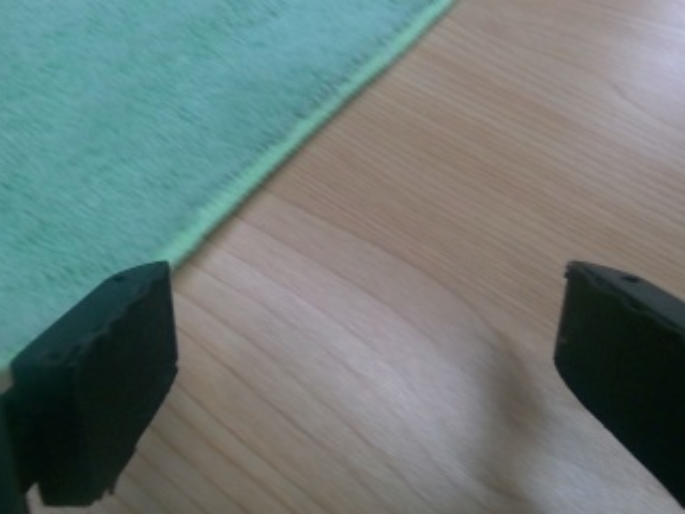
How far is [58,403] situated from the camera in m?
0.058

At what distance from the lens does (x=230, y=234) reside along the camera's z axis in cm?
13.1

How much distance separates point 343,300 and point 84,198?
0.274ft

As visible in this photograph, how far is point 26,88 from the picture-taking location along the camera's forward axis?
0.155m

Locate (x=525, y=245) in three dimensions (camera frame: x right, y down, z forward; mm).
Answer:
(51, -3, 131)

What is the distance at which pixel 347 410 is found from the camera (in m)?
0.109

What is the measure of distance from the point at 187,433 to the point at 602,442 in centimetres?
9.5

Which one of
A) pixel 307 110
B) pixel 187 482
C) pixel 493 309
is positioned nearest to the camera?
pixel 187 482

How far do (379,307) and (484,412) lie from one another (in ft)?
0.115

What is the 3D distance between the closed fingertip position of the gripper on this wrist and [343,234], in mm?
24

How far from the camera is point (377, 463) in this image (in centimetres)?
10.4

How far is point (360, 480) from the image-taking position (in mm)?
103

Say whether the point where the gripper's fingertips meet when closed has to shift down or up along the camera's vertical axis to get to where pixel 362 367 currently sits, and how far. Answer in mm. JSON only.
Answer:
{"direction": "down", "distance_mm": 19}

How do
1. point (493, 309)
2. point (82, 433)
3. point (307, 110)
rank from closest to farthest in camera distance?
point (82, 433) → point (493, 309) → point (307, 110)

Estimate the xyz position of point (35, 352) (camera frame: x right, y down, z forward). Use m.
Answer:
(-0.041, 0.013, 0.060)

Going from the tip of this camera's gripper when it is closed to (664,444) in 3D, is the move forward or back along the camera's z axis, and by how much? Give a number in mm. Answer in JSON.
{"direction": "back", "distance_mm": 42}

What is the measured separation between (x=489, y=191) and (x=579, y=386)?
0.068m

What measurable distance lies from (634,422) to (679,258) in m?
0.077

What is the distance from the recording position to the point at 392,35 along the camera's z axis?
0.171 meters

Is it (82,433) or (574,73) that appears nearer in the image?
(82,433)

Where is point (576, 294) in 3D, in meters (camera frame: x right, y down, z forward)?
(0.043, 0.007, 0.086)

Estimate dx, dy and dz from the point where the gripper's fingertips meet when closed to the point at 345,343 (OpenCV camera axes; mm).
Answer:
(-4, 13, 4)

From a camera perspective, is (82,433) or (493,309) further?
(493,309)

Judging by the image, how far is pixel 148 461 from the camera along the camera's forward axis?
0.337ft

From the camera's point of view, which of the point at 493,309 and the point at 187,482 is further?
the point at 493,309

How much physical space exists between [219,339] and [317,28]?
12.1cm

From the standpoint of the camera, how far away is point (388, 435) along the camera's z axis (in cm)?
10.7
